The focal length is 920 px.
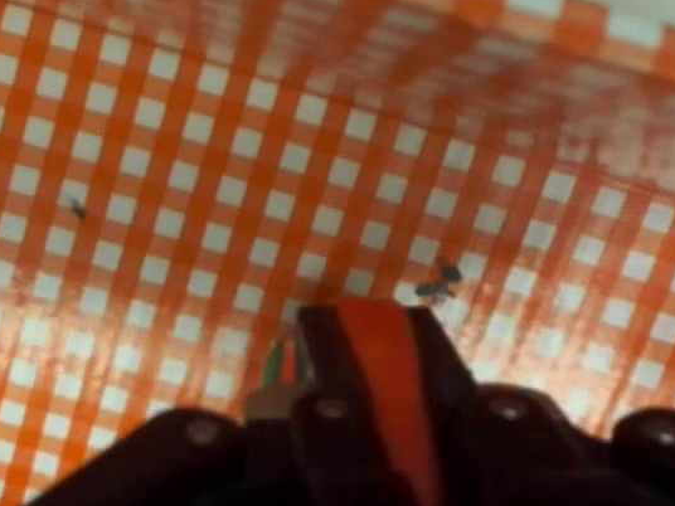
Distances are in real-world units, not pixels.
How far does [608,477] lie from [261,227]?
0.104 m

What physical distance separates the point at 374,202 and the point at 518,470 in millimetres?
92

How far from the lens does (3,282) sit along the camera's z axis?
196 millimetres

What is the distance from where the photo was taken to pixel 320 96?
0.626 feet

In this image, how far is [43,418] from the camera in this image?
0.676 ft

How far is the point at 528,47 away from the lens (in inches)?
4.03

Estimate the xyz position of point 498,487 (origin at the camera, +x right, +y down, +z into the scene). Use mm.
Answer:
(19, 28, 116)

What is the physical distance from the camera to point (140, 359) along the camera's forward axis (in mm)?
204

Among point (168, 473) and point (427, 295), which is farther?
point (427, 295)

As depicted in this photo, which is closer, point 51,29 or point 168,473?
point 168,473

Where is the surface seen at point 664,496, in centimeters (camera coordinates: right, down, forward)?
(3.9, 3.0, 12.2)

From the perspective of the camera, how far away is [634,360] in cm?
21.1

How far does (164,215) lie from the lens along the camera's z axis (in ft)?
0.640

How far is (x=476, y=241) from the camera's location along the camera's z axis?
0.202 m

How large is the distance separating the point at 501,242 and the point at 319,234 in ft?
0.125

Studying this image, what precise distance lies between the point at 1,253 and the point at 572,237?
0.122m

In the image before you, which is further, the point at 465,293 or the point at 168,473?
the point at 465,293

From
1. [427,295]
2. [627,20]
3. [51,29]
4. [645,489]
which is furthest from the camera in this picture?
[427,295]

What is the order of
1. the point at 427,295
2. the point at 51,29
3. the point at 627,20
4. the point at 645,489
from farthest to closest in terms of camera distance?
the point at 427,295, the point at 51,29, the point at 645,489, the point at 627,20

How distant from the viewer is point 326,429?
12.3 centimetres

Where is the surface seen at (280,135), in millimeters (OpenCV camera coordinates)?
(-12, -25, 193)

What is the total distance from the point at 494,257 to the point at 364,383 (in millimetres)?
72

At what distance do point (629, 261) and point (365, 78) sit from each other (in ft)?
0.269
